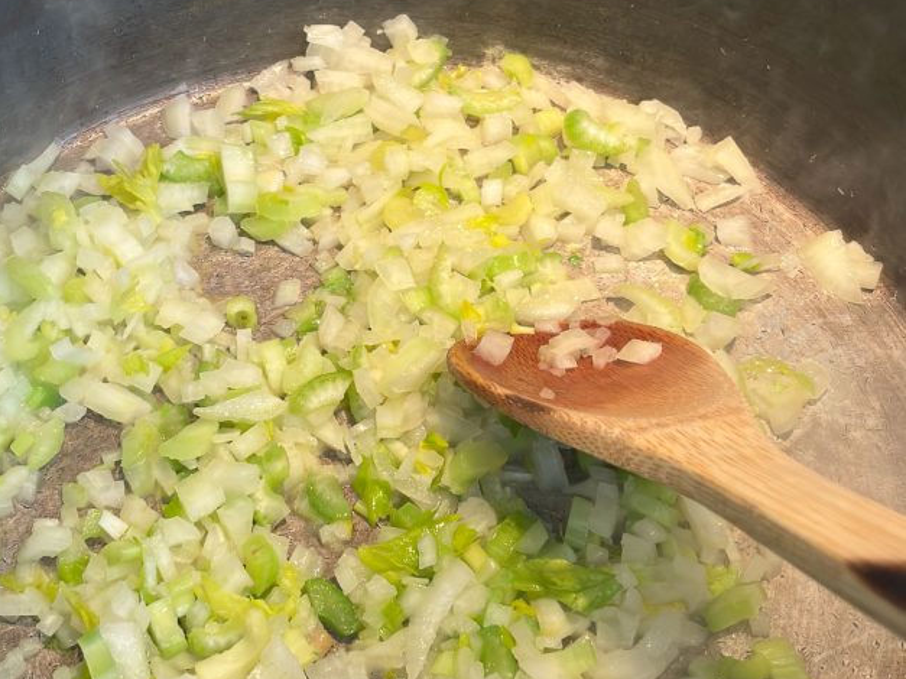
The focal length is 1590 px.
In the depth comparison of the surface at x=48, y=166 and the green celery piece located at x=565, y=584, the closer one is the green celery piece located at x=565, y=584.
The surface at x=903, y=20 appears at a camera distance of 15.5 in.
The surface at x=48, y=166 and the green celery piece located at x=565, y=584 sit about 7.4 in from each other.
The estimated depth of the surface at x=856, y=331 from the camera is 16.6 in.
